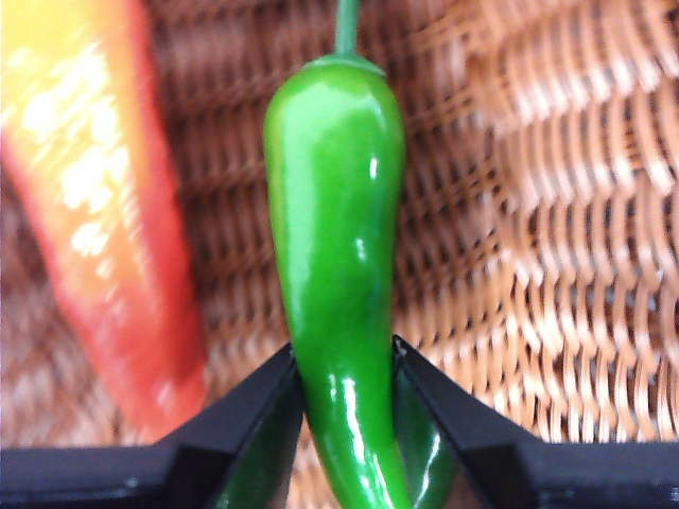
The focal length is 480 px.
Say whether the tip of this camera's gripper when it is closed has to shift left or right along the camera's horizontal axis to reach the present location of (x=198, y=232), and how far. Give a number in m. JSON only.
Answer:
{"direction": "left", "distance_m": 0.042}

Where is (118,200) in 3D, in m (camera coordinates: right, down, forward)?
(-0.055, -0.013, 0.116)

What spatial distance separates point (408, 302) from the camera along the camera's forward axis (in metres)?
0.146

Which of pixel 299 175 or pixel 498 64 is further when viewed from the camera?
pixel 498 64

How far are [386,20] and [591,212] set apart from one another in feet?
0.248

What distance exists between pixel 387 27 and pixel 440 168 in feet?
0.136

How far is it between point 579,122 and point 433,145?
0.038 meters

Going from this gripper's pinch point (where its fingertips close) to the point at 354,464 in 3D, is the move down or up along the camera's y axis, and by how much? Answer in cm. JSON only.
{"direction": "down", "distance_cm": 2.0}

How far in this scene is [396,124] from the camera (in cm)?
9.6

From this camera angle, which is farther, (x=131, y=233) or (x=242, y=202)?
(x=242, y=202)

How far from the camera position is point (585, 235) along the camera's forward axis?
0.129 m

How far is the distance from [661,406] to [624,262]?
0.042 meters

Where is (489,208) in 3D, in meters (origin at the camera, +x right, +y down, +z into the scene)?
(0.042, -0.014, 0.142)

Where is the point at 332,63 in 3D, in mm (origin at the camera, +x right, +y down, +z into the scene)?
(-3, -38, 95)

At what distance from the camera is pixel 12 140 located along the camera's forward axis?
4.13 inches

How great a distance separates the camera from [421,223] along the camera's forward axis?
0.142m

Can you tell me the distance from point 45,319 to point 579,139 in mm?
150

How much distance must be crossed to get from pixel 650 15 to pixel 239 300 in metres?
0.124

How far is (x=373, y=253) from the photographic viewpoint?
99mm

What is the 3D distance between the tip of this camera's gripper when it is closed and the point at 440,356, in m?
0.033

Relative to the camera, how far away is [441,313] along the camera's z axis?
0.485 ft

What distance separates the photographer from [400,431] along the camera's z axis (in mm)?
109

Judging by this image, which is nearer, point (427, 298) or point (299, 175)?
point (299, 175)

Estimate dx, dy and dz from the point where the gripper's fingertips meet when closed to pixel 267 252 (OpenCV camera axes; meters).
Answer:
(-0.023, -0.028, 0.010)

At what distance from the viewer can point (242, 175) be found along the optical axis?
0.449ft

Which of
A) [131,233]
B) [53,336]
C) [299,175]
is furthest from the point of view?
[53,336]

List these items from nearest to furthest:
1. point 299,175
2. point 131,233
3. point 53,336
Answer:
point 299,175, point 131,233, point 53,336
